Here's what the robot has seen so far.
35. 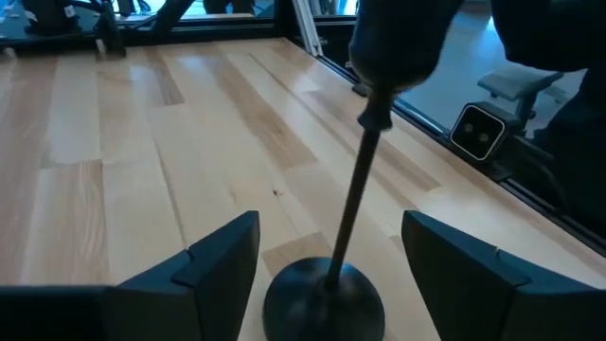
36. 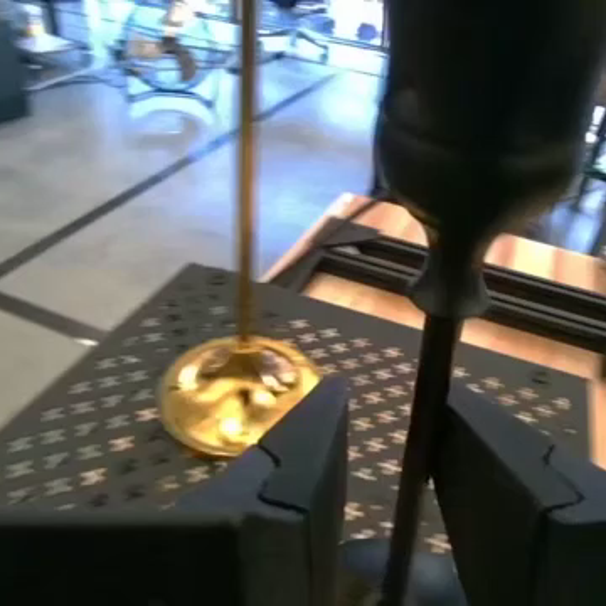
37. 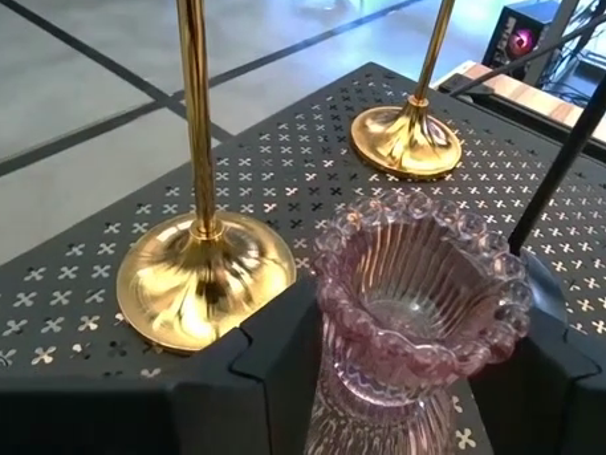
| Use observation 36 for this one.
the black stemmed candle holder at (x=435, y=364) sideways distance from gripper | Right: 0.5 centimeters |
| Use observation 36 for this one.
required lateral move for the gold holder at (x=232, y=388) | Left |
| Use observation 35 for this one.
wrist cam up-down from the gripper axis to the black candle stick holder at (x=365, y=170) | Up: 1.9 centimeters |
